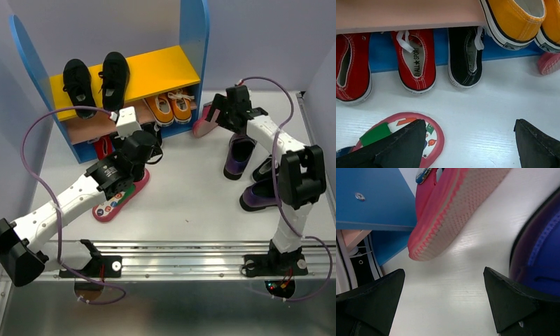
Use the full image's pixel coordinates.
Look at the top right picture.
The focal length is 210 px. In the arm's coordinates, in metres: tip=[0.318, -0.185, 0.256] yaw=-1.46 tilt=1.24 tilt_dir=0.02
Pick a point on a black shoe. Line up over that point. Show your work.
Black shoe: at (466, 55)
Spot straight below the gripper: (441, 152)
Offset right in the image ≈ 0.029 m
Offset up in the image ≈ 0.159 m
Image right, in the arm's axes = (cos(yaw), sin(yaw)) = (cos(-1.46), sin(-1.46)) = (0.111, -0.994)
Image up, in the arm's axes = (-sin(yaw), cos(yaw)) = (0.994, 0.111)
Move = offset right × image right + offset up × image up = 0.029 × (0.111, -0.994) + 0.159 × (0.994, 0.111) = (0.161, -0.011) m
Target = tip + move = (0.318, -0.185) + (0.161, -0.011) = (0.479, -0.196) m
Distance to move = √(0.161² + (-0.011)²) = 0.161 m
Lined up already (within 0.02 m)? 0.161 ≥ 0.02, so no
